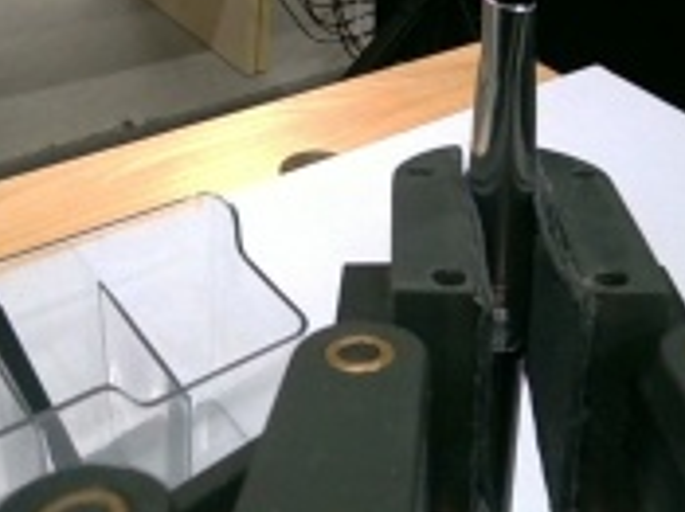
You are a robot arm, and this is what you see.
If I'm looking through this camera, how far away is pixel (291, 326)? 10.7 inches
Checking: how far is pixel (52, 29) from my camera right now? 74.3 inches
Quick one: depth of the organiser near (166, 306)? 11.8 inches
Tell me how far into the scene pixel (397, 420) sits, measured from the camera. 2.5 inches
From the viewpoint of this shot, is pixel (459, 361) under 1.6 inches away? no
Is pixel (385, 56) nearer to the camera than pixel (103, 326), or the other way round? pixel (103, 326)
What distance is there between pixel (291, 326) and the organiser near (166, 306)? 2.1 inches
